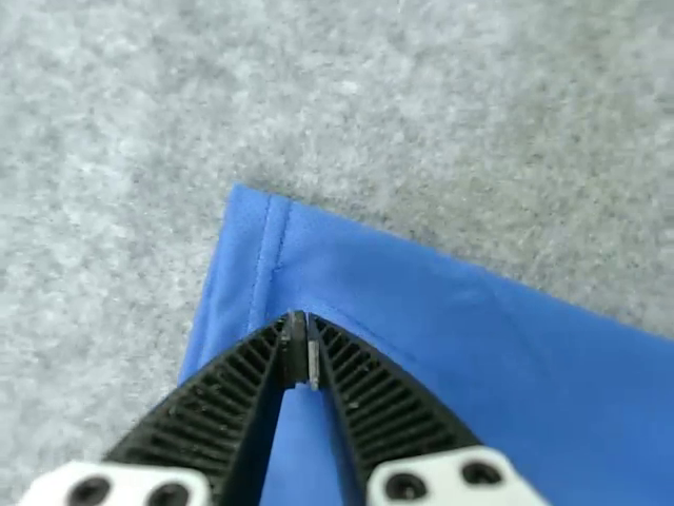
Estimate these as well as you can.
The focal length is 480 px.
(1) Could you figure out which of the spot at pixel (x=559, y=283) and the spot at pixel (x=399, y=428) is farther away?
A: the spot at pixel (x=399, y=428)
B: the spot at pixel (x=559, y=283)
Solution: B: the spot at pixel (x=559, y=283)
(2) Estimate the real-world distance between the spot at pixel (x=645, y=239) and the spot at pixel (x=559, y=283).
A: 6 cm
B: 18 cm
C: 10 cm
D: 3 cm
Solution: D: 3 cm
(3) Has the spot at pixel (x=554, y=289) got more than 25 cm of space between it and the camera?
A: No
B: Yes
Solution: A: No
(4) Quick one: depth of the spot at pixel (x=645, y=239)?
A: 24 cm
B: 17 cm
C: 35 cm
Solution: B: 17 cm
